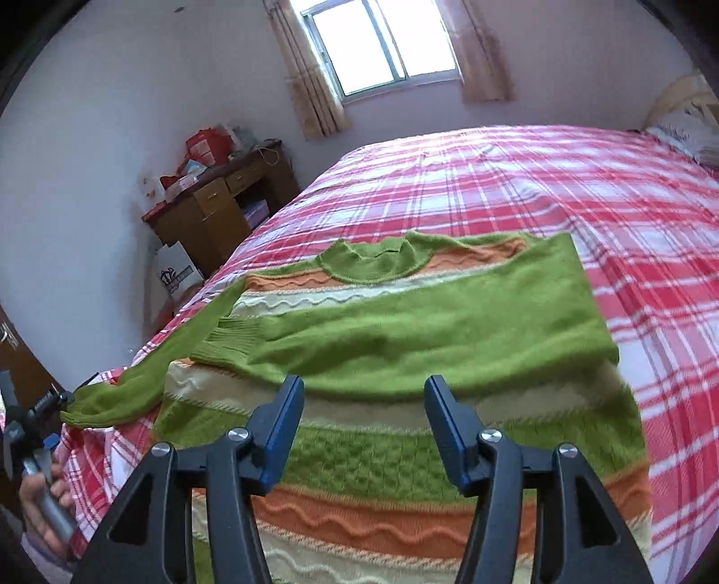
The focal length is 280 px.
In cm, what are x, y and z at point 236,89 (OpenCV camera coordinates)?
(-113.0, -196.5, 169.1)

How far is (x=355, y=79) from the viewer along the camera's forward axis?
162.2 centimetres

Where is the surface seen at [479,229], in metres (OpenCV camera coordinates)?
(0.151, -0.103, 0.325)

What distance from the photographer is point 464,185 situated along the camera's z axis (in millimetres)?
448

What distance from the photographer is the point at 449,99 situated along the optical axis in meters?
1.53

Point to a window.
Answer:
(382, 40)

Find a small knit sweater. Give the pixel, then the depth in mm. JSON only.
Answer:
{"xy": [404, 454], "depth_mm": 150}

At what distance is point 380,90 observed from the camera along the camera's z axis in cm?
160.8

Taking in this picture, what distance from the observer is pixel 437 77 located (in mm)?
1451

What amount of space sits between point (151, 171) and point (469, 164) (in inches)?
74.53

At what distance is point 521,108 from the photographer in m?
1.37

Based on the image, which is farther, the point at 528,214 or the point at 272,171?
the point at 272,171

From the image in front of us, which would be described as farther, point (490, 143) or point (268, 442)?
point (490, 143)

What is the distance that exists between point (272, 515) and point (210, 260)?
1.76 metres

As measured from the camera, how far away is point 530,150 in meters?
0.55

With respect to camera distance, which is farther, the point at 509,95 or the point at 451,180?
the point at 509,95

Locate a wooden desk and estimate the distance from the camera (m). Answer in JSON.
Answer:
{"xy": [215, 210], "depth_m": 1.440}

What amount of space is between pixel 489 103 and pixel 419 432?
2224 millimetres

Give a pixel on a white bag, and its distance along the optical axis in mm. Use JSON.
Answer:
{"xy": [178, 274], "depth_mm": 1573}

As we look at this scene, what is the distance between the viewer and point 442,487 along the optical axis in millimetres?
127

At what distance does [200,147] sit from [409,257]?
2.23 meters
